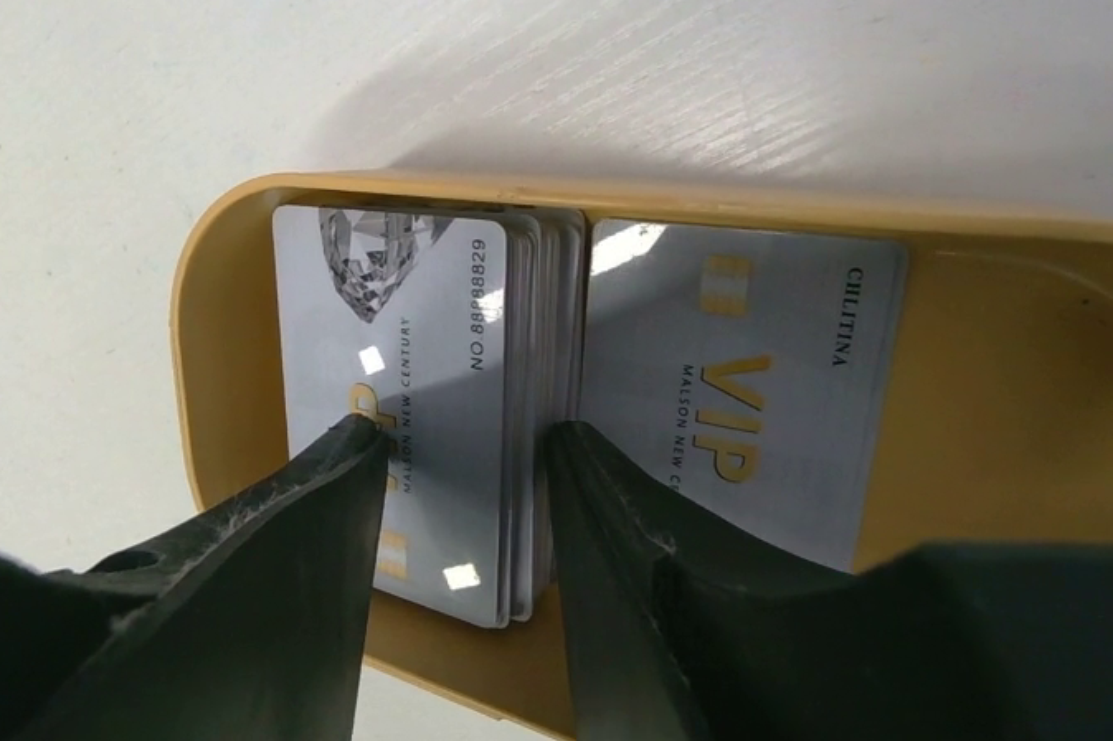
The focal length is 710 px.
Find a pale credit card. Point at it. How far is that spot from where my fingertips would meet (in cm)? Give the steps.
Where the fingertips would meet: pixel (466, 436), depth ≈ 14.9 cm
Pale credit card: pixel (738, 317), depth ≈ 13.4 cm
Forward = object depth - fingertip depth = 13.4 - 14.9 = -1.5 cm
Right of the fingertips ≈ 5.2 cm
Down from the fingertips ≈ -2.4 cm
Straight-line distance = sqrt(forward^2 + right^2 + down^2) = sqrt((-1.5)^2 + 5.2^2 + (-2.4)^2) = 5.9 cm
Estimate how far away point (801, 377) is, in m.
0.132
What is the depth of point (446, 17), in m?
0.154
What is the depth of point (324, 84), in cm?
17.3
